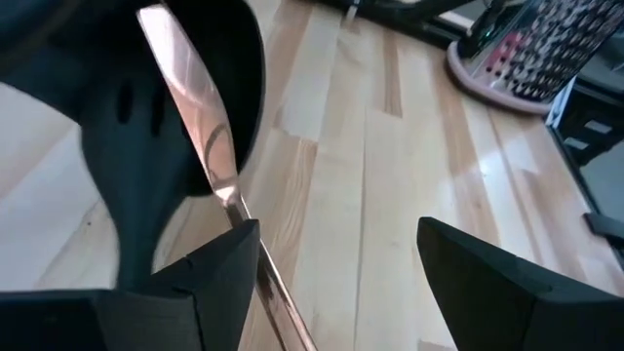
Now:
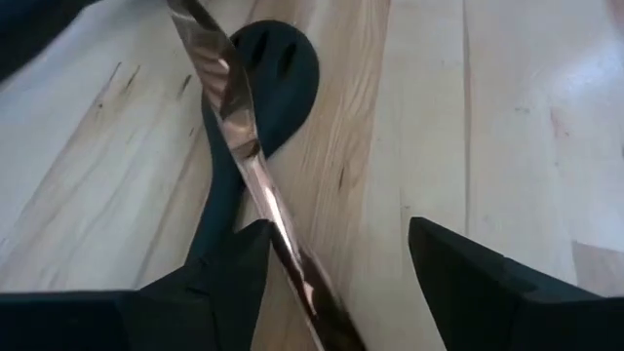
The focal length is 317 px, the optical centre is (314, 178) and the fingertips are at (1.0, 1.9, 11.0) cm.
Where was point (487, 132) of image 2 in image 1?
[372, 260]
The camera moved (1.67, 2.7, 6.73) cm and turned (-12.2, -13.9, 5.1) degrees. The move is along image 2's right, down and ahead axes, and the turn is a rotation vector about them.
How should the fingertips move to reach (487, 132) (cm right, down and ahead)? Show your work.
Match in image 1: (372, 260)
Lens distortion: small
Corrected for the turn = (372, 260) rotated by (12.2, 13.9, -5.1) degrees = (458, 185)
Disparity in y = 185 - 132 = 53 px
Pixels from centre = 185 - 178 = 7 px
Depth = (focal length * move down - pixels from centre * move ahead) / disparity = (317 * 2.7 - 7 * 6.73) / 53 = (855.9 - 47.11) / 53 = 808.79 / 53 = 15.3 cm
Right of the camera = (x - centre x) * depth / focal length = (487 - 314) * 15.3 / 317 = 8.3 cm
Down from the camera = (y - centre y) * depth / focal length = (132 - 178) * 15.3 / 317 = -2.2 cm
Offset = (right, down, depth) - fingertips = (8.3, -2.2, 15.3) - (1.0, 1.9, 11.0) = (7.3, -4.1, 4.3) cm
Would the fingertips close on that exact spot? no
